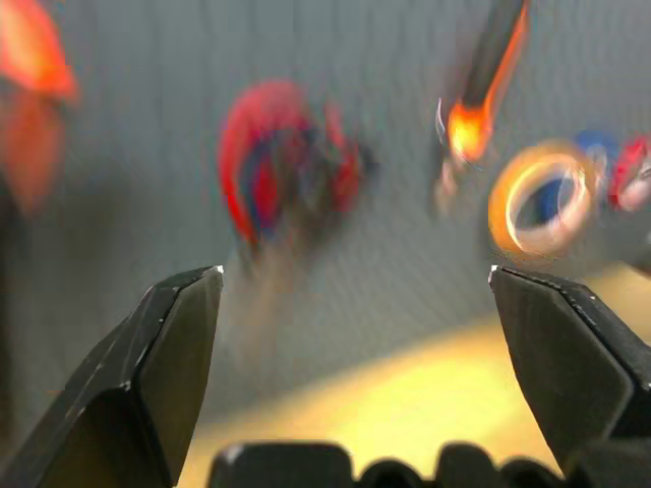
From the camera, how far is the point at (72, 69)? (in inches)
6.7 in
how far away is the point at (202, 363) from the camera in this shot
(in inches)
3.5 in
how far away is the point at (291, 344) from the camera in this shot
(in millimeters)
338 mm
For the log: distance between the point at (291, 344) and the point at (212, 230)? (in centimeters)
13.9 cm
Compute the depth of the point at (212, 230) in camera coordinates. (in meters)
0.242 m
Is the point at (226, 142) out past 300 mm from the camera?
no
